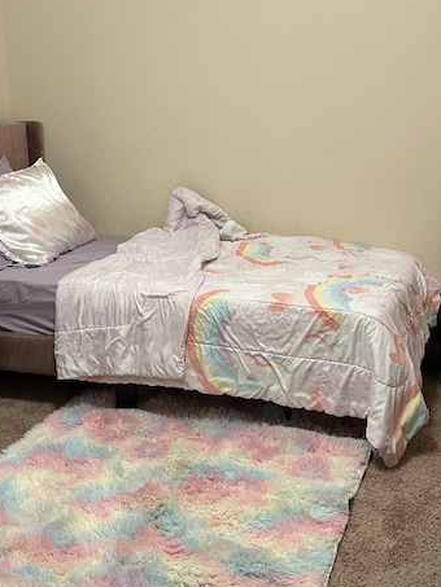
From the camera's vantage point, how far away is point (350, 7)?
3.66 metres

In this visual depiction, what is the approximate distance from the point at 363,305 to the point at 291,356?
0.31 meters

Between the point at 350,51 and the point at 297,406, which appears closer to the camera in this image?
the point at 297,406

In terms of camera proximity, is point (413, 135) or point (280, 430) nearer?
point (280, 430)

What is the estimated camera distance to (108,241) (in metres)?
3.96

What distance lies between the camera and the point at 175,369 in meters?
3.02

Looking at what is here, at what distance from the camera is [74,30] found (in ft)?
13.5

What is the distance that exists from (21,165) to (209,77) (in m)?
1.06

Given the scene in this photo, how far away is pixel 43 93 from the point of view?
13.9ft

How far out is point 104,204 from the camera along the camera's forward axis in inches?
169

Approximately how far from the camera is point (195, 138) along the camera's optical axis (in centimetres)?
405

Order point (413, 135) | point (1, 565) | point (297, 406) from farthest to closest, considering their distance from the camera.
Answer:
1. point (413, 135)
2. point (297, 406)
3. point (1, 565)

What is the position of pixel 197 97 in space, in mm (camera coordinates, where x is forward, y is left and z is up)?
(3996, 111, 961)

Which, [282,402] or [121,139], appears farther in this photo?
[121,139]

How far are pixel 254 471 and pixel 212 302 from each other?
629mm

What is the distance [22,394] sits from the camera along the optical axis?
3403mm

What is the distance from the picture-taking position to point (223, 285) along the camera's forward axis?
3.09 metres

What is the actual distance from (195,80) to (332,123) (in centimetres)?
71

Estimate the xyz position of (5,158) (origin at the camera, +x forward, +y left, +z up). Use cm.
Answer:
(396, 104, 65)

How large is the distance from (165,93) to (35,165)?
0.73 m

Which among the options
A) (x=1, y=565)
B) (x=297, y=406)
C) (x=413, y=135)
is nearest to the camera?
(x=1, y=565)

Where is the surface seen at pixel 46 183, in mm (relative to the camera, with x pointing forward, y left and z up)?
(3871, 824, 521)

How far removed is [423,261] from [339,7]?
1.22 m
